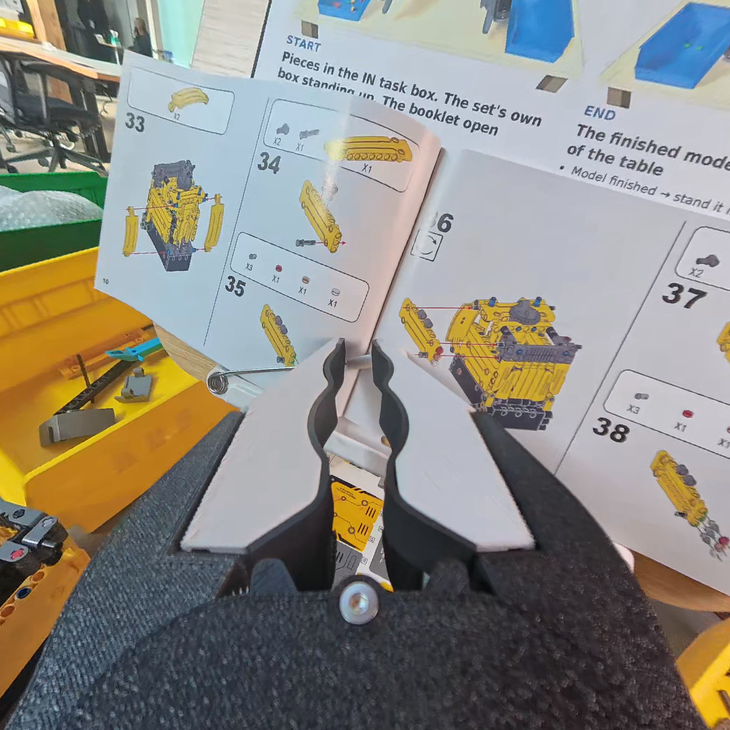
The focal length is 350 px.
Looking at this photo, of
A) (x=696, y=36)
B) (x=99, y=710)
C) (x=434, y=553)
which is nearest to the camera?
(x=99, y=710)

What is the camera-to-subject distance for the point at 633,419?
0.14 metres

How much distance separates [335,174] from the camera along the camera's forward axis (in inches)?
5.69

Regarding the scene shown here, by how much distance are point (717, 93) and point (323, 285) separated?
0.15 metres

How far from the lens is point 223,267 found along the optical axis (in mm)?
171

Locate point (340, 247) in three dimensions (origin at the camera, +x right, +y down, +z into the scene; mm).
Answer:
(-10, -49, 147)

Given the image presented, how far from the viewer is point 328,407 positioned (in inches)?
3.98

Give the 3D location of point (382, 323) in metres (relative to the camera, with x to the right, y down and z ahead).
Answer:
(0.008, -0.019, 0.161)

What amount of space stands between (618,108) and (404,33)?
9.0cm

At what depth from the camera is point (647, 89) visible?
131 mm

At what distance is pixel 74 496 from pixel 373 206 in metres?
0.25

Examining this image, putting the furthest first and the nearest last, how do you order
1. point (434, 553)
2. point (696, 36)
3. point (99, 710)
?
point (696, 36), point (434, 553), point (99, 710)

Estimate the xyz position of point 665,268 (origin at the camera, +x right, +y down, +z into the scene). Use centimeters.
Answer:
(11.2, -3.6, 13.2)

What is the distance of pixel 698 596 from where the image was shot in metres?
0.14

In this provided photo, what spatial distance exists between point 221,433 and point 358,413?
8.6 cm

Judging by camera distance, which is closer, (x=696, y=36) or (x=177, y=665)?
(x=177, y=665)

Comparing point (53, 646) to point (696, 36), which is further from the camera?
point (696, 36)

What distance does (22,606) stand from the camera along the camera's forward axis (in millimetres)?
164

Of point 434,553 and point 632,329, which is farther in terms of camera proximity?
point 632,329

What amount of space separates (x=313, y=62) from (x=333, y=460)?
28.6cm

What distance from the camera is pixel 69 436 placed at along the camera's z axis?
293mm

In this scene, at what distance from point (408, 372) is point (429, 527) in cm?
5.5

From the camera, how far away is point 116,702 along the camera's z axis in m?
0.04
